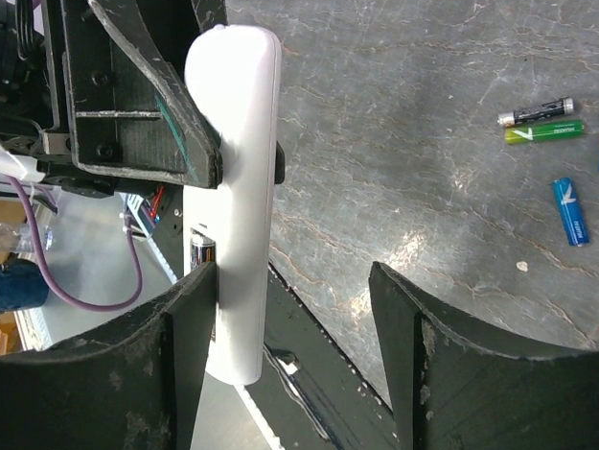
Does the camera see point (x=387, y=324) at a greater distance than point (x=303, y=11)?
No.
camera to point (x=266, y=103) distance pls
That's 12.2 cm.
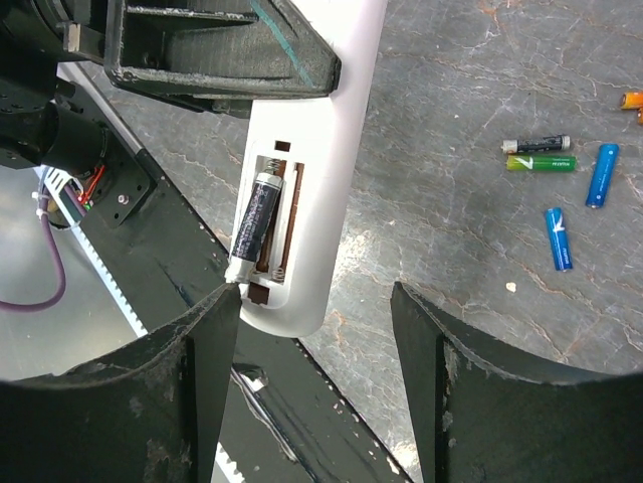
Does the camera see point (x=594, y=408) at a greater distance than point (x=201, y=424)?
No.
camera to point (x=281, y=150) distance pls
That's 14.4 cm.
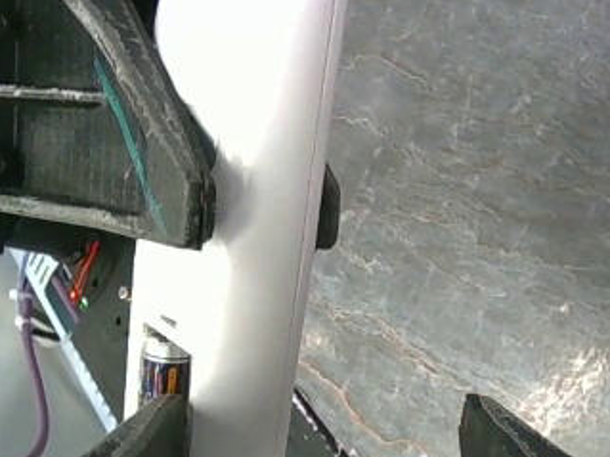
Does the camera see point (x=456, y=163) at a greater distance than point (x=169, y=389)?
Yes.
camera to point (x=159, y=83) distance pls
That's 13.4 cm.
